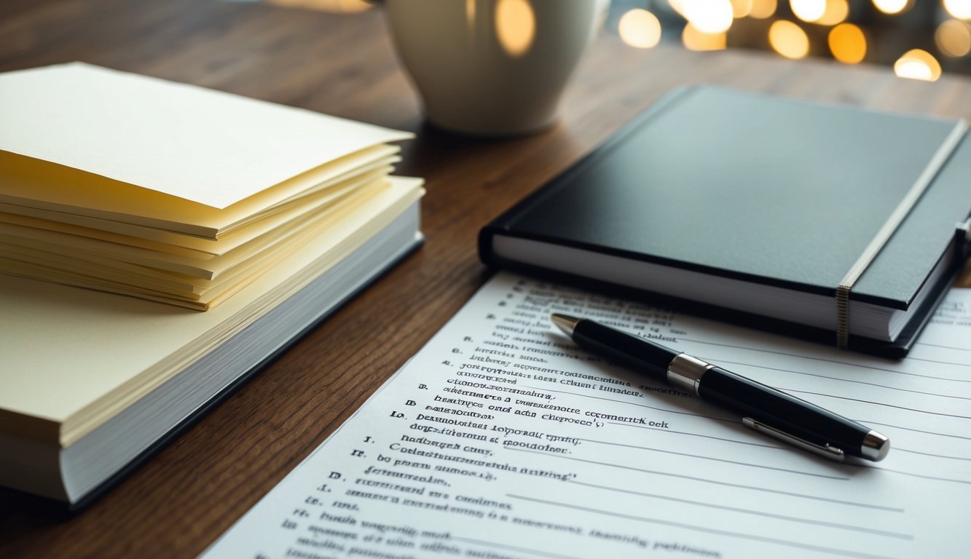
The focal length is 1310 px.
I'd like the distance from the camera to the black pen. Approx. 478 millimetres
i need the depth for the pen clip Approx. 463 millimetres
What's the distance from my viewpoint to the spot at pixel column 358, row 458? Approx. 456 millimetres
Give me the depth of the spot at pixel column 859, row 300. Approx. 507 millimetres
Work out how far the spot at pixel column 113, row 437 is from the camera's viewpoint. Approx. 432 millimetres
